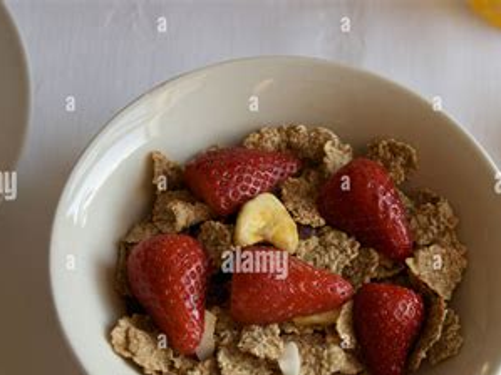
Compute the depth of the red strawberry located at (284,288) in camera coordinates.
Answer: 0.498 metres
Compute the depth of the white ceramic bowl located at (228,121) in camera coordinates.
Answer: 0.538 metres
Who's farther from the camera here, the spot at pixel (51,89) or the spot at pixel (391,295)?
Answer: The spot at pixel (51,89)
